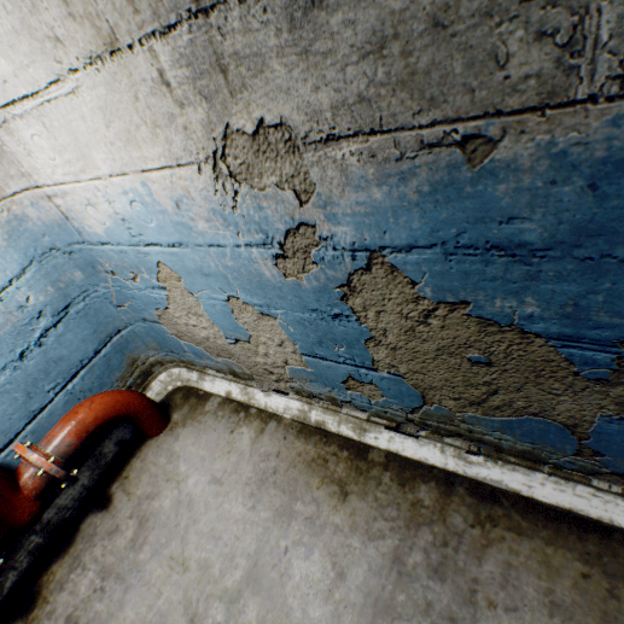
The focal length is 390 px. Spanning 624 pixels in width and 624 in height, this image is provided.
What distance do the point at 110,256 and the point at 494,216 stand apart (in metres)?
1.92

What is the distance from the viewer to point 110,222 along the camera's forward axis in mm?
1825

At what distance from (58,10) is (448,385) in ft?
5.65

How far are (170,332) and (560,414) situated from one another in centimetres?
214

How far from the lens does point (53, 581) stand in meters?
2.08

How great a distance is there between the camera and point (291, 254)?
1.39 meters

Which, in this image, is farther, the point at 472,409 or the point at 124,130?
the point at 472,409

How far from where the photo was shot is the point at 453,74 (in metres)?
0.79

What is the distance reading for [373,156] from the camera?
98 cm

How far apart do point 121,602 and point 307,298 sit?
1872mm

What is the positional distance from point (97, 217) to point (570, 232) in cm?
189

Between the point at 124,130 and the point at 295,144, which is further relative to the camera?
the point at 124,130

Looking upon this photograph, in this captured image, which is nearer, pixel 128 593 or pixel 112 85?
pixel 112 85

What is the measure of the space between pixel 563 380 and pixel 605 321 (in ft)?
0.94

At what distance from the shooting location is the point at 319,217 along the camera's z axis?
121 cm

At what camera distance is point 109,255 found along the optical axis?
2.09 metres

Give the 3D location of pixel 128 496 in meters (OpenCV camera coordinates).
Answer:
(-1.17, 1.18, 2.34)

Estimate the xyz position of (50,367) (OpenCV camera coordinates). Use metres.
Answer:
(-1.59, 0.34, 2.26)

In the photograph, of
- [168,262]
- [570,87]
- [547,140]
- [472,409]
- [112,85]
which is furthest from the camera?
[168,262]

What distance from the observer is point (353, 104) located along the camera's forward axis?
36.1 inches

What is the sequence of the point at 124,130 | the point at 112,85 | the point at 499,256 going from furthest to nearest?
1. the point at 124,130
2. the point at 112,85
3. the point at 499,256

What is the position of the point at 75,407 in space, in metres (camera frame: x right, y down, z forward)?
(-1.43, 0.58, 2.24)

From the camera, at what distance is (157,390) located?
9.35 ft
